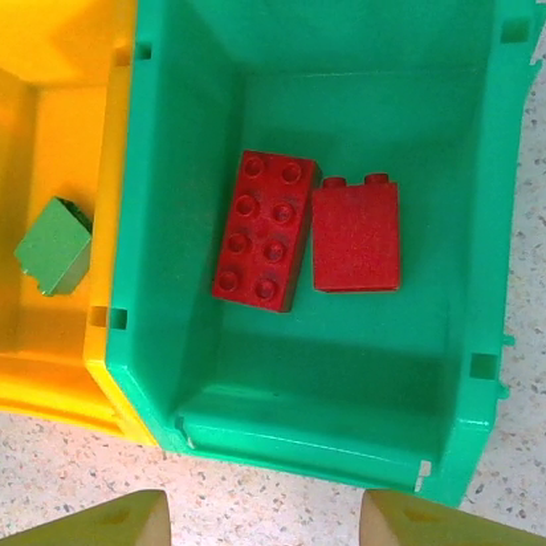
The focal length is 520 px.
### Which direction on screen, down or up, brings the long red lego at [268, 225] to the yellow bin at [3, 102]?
up

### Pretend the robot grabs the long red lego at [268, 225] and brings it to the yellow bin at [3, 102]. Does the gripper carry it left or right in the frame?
left

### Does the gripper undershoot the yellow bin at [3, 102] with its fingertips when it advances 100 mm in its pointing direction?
yep

